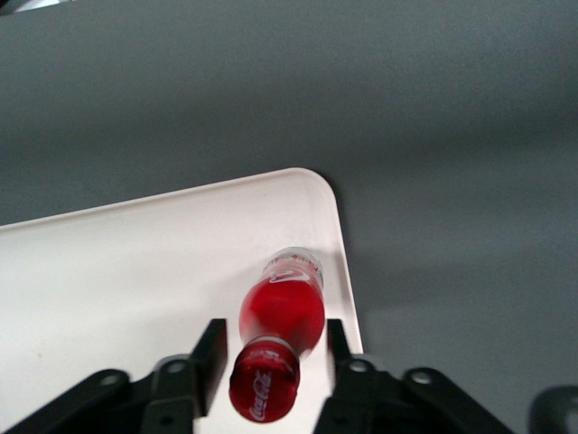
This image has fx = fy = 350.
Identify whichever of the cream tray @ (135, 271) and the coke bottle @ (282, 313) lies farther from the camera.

cream tray

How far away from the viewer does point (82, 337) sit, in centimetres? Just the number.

32.9

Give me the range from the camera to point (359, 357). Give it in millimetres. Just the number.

114

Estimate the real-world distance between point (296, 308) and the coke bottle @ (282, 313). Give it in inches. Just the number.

0.3

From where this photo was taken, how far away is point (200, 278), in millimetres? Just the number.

319

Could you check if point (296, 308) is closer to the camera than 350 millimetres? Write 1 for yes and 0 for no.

1

